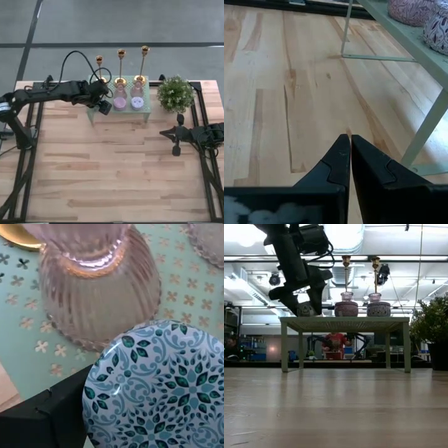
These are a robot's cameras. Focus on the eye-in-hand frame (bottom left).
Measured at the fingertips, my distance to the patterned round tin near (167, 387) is 4 cm.
